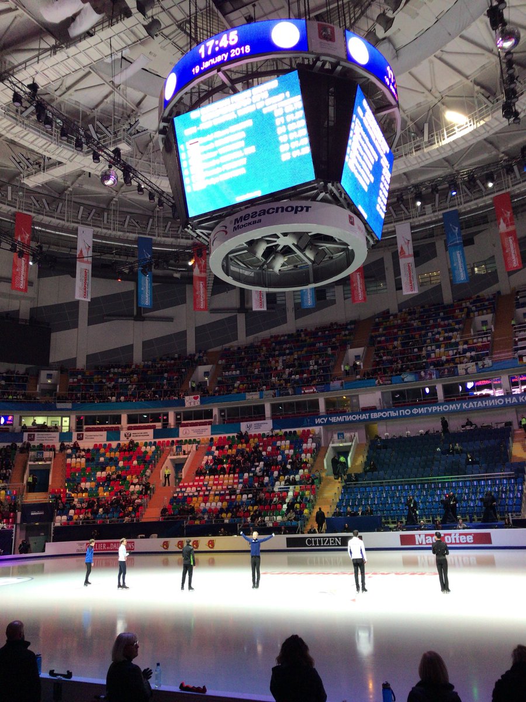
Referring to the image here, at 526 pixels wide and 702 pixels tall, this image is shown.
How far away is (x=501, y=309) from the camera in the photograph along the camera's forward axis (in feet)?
125

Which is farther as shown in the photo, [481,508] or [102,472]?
[102,472]

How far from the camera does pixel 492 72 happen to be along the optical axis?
80.1ft

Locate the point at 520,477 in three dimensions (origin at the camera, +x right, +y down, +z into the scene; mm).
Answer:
(12066, 5903, 25281)

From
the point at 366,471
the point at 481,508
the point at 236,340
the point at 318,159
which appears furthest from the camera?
the point at 236,340

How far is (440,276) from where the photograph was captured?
42562 mm

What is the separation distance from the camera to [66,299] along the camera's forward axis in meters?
44.7

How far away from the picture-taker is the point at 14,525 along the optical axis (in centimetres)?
3066

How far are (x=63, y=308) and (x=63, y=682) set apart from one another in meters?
41.8

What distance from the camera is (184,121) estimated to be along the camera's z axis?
12.3 metres

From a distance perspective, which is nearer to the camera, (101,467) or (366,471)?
(366,471)

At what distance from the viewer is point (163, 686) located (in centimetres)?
596

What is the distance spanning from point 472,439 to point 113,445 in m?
24.8

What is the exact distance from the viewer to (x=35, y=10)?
1764 cm

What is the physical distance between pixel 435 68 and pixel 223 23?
10151mm

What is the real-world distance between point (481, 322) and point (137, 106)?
2687cm

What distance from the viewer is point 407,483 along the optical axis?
2848 cm

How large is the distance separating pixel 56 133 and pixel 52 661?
22.7 metres

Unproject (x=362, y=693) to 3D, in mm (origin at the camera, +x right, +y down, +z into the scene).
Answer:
(1091, 3747, 5906)

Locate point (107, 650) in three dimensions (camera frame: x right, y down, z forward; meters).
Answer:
(-2.39, 4.61, 8.31)

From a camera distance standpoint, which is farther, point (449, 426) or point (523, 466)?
point (449, 426)

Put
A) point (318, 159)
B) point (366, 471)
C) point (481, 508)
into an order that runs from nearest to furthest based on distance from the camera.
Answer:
point (318, 159)
point (481, 508)
point (366, 471)

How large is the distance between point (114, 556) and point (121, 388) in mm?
17262
